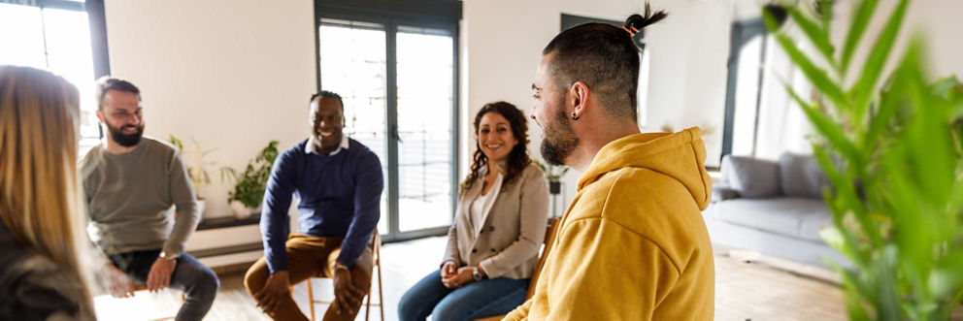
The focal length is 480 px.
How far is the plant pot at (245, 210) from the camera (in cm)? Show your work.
Opposite edges: (229, 203), (260, 211)
Real size ≈ 23.6 cm
Apparent size = √((260 − 229)² + (211 − 203)²) = 32 px
Depth = focal length × real size / apparent size = 480 × 23.6 / 32 = 354.0 cm
